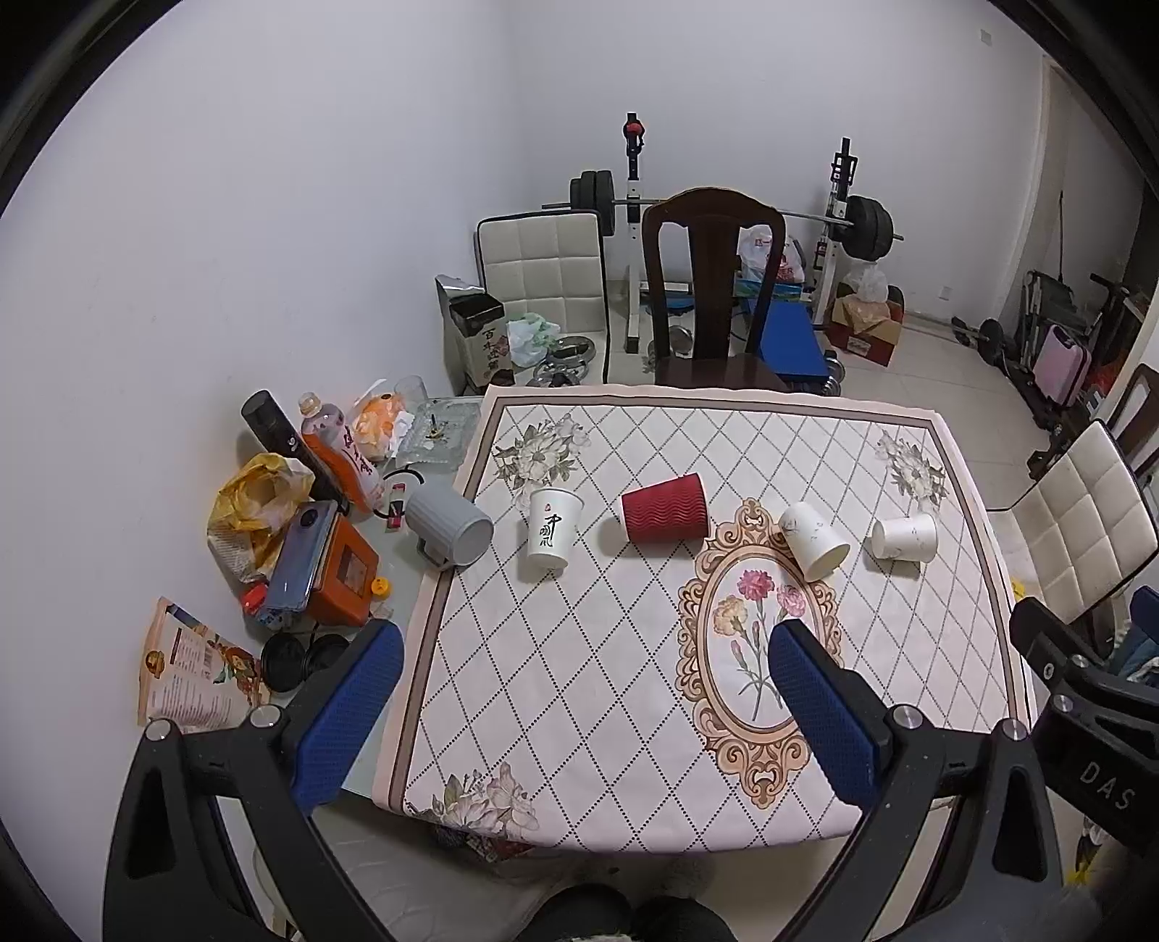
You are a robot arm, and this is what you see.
If this photo were printed as a transparency, would the white paper cup seen at 818,548 appear on the left or right when viewed face-down?
Answer: Left
Someone directly behind the camera, looking where it looks, wants to face the white paper cup seen at 818,548. Should they turn right or left?
Answer: Right
Consider two statements: the grey canister is to the right of the red ribbed paper cup seen at 670,511, and the grey canister is to the left of the red ribbed paper cup seen at 670,511. Which statement fails, the first claim or the second claim?
Answer: The first claim
If a tracker's offset is estimated x minus true x (rightward positive), and it put the estimate on the red ribbed paper cup seen at 670,511 when the truth was the grey canister, is the offset negative or positive?
Answer: Positive
